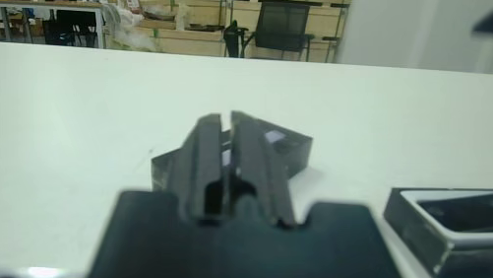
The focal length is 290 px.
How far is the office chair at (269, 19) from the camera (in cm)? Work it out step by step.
True span ~ 33.5 cm
Edge pixels: (268, 47), (270, 2)
Span in pixels = sqrt((270 - 268)**2 + (47 - 2)**2) = 45 px
Depth = focal length * true span / span in pixels = 290 * 33.5 / 45 = 215.9 cm
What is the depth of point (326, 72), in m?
0.578
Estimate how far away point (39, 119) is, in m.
0.294
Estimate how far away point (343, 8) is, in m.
2.382
